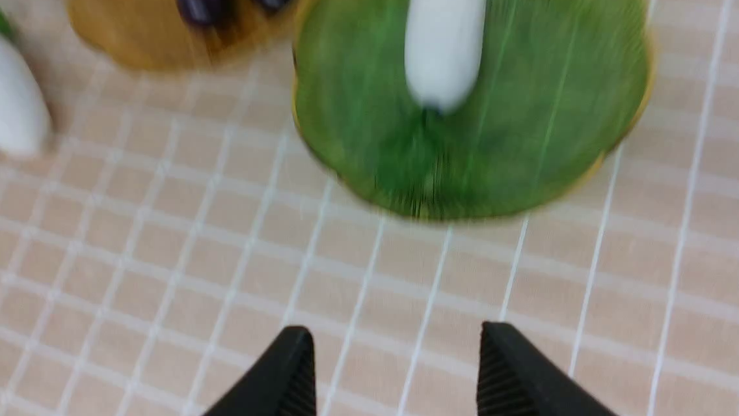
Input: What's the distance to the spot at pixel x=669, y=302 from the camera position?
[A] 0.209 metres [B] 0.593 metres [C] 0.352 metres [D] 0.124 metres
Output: [C] 0.352 metres
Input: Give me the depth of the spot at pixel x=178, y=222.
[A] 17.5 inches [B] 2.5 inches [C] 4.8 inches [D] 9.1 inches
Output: [A] 17.5 inches
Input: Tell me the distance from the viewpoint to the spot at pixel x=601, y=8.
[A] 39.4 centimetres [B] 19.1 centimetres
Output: [A] 39.4 centimetres
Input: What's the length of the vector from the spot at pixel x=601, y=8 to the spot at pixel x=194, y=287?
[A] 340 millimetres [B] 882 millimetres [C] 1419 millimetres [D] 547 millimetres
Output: [A] 340 millimetres
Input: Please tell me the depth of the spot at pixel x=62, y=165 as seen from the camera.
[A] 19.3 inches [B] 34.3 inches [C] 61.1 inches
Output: [A] 19.3 inches
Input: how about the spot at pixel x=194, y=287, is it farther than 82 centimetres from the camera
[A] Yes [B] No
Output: [B] No
